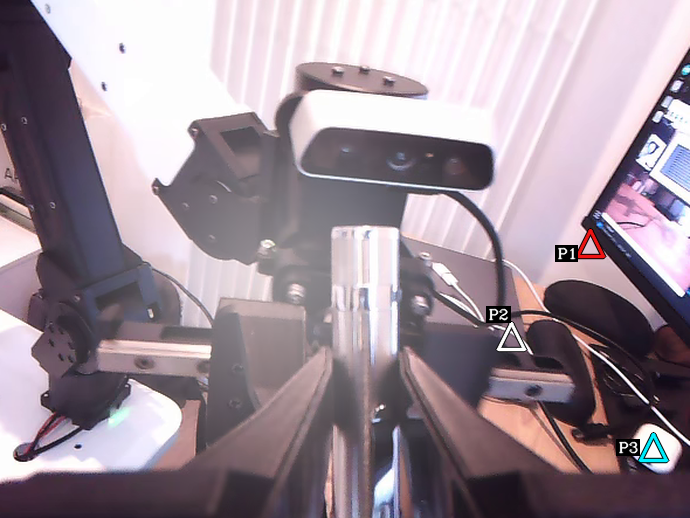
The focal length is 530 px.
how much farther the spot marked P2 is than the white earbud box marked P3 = 16 cm
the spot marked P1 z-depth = 96 cm
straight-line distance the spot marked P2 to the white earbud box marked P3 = 22 cm
